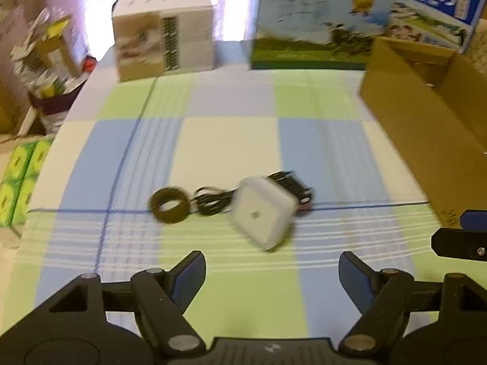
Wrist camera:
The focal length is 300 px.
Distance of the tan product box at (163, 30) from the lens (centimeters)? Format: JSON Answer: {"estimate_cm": 43.5}
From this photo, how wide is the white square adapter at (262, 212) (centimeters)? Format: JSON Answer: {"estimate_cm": 6.7}
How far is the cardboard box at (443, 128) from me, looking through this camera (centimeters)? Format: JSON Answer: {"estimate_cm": 34.2}
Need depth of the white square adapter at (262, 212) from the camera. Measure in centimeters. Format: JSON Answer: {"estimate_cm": 30.6}
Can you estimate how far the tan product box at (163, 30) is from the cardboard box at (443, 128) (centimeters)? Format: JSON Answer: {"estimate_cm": 45.6}
